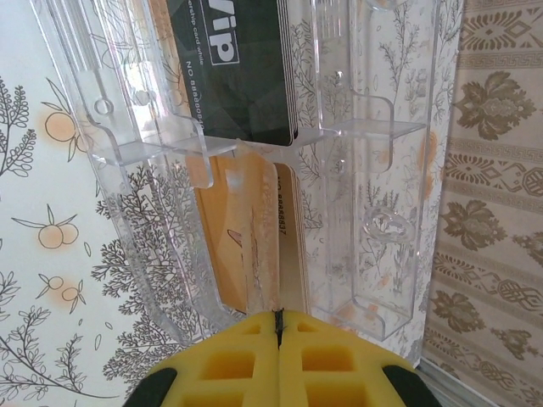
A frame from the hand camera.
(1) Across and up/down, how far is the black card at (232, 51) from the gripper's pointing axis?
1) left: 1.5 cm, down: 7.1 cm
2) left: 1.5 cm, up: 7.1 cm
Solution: 2
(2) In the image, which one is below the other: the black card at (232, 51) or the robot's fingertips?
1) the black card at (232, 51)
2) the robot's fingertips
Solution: 2
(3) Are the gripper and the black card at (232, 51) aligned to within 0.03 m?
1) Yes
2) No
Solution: 2
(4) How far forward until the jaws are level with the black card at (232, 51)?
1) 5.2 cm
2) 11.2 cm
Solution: 1
